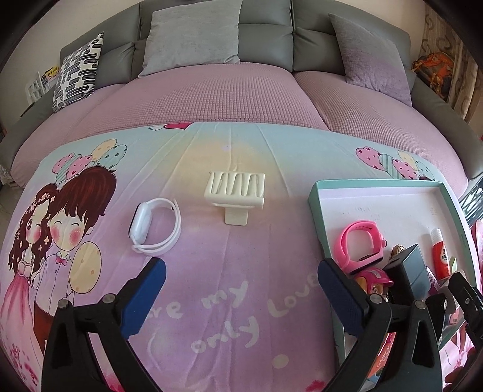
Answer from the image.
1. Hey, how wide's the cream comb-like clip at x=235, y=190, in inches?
Around 1.9 inches, I'd say.
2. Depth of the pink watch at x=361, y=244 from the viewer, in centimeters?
Roughly 16.3 centimeters.
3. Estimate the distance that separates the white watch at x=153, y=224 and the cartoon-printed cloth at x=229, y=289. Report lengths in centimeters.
My estimate is 10.3 centimeters.
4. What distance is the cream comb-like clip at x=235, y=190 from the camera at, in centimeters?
15.3 centimeters or so.
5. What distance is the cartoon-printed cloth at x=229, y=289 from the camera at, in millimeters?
Looks like 150 millimeters.
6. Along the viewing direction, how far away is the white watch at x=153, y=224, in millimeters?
Looks like 181 millimeters.
